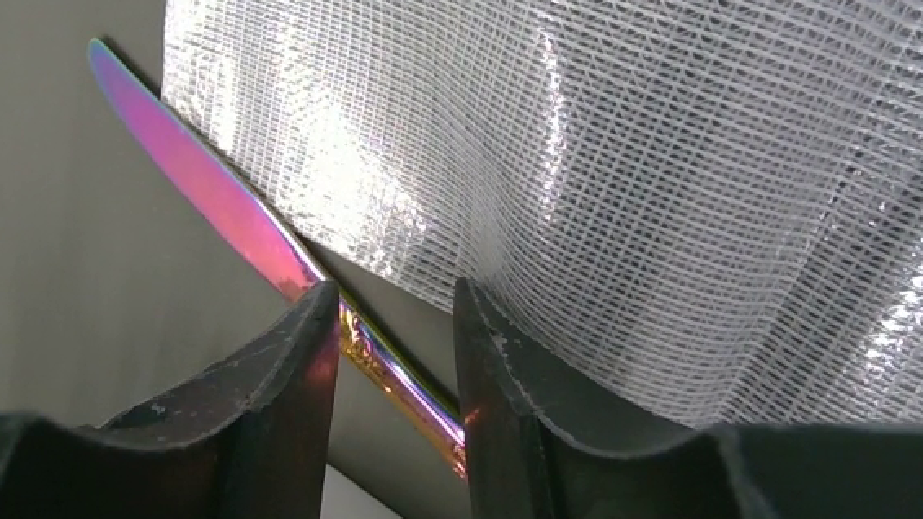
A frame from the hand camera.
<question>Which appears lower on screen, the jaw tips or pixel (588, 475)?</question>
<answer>In the photo, pixel (588, 475) appears lower than the jaw tips.</answer>
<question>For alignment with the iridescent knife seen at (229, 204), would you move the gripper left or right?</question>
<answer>It's left for the iridescent knife seen at (229, 204).</answer>
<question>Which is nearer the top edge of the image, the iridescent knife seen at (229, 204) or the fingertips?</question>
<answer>The iridescent knife seen at (229, 204) is closer to the top edge than the fingertips.</answer>
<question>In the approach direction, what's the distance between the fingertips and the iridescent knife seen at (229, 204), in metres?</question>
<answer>Approx. 0.036 m.</answer>
